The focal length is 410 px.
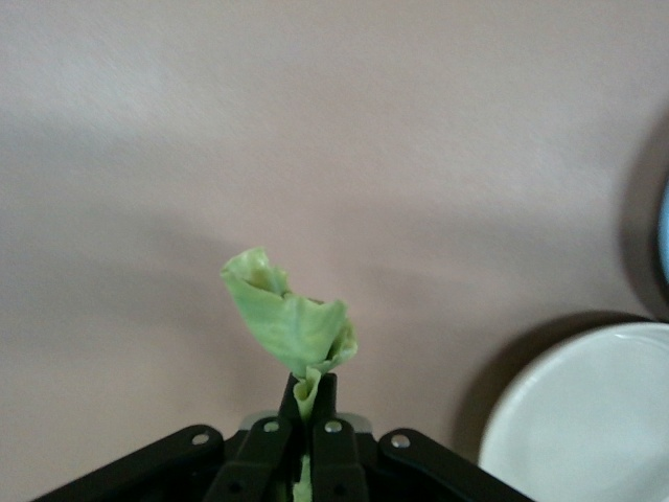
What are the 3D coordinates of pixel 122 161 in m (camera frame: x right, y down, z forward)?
(-0.129, -0.056, 0.241)

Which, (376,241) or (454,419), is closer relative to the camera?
(376,241)

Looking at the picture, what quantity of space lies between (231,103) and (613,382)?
318mm

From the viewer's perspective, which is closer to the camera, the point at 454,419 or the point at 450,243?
the point at 450,243

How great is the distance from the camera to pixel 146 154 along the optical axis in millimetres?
241

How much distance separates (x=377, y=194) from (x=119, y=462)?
7.64 inches

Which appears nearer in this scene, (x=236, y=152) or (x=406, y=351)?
(x=236, y=152)

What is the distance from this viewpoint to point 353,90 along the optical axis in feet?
0.784

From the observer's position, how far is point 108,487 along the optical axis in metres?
0.095

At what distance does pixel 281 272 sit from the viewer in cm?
13.5

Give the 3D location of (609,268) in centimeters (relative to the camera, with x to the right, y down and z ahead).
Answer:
(18.6, 0.9, 27.4)

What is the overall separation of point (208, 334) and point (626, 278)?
28.8cm

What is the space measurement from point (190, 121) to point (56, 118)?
76mm

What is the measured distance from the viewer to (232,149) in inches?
9.56

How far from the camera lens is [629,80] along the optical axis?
0.246 m

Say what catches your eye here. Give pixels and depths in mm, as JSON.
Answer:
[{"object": "lettuce", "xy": [291, 325], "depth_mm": 134}]

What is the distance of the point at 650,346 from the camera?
0.273m

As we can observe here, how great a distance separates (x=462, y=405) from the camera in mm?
293
